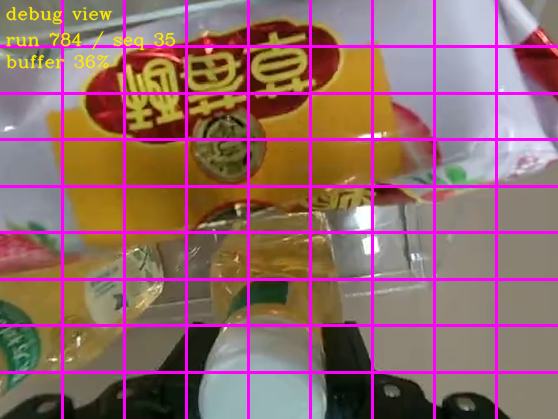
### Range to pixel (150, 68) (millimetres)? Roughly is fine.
97

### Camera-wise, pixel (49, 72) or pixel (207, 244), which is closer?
pixel (49, 72)

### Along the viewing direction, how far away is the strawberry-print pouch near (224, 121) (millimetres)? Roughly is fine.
94

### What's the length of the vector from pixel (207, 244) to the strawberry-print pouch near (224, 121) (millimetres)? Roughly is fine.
197

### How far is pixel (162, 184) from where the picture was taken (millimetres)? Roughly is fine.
97

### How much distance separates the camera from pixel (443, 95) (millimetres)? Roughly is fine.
89

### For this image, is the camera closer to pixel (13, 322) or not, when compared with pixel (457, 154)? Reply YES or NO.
NO

